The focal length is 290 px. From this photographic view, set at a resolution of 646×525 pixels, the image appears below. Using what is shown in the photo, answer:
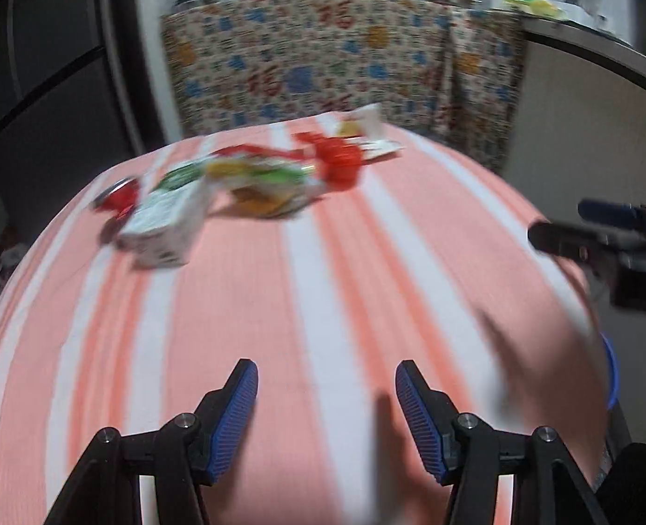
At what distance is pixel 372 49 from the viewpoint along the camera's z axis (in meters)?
0.754

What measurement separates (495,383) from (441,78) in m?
1.077

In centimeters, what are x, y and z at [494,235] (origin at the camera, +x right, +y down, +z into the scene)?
(14.7, -2.6, 21.5)

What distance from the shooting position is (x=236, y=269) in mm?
197

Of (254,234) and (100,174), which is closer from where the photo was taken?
(254,234)

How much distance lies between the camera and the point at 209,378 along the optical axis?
138mm

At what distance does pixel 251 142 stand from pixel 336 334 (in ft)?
1.071

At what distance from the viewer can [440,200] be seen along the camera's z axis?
252mm

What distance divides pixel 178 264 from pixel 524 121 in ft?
3.063

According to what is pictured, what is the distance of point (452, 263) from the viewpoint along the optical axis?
19.3 cm

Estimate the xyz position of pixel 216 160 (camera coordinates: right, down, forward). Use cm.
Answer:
(-8.6, -8.4, 21.2)

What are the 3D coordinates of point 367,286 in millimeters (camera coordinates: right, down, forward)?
(29, 15, 182)

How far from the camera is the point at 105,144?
0.733 metres

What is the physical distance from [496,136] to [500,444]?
963 millimetres

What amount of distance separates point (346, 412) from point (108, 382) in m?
0.149

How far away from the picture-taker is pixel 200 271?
0.197 meters

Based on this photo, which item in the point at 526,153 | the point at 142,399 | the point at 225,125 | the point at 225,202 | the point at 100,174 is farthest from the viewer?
the point at 225,125

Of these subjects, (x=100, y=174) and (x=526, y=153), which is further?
(x=526, y=153)

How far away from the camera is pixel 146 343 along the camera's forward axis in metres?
0.154

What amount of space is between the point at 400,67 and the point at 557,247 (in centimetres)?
98.1

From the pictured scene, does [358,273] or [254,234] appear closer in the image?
[358,273]

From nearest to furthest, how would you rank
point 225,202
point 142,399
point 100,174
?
point 142,399, point 225,202, point 100,174

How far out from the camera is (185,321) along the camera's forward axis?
0.166 m
